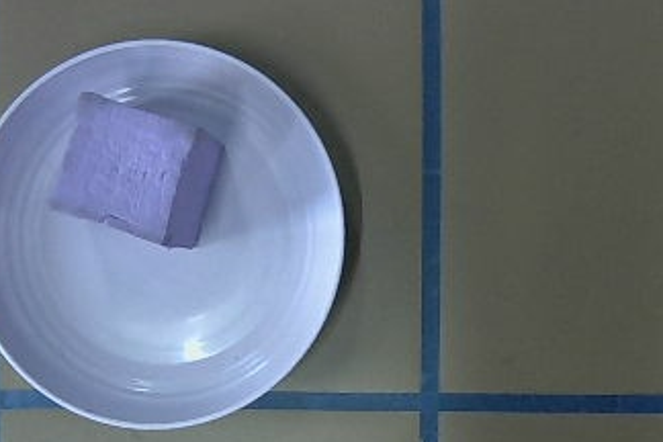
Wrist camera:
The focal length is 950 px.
narrower than 50 millimeters, the purple block at column 138, row 166? Write 1 for yes and 0 for no.
0
Tell me the distance from the camera to the purple block at column 138, row 166. Use millimeters.
447
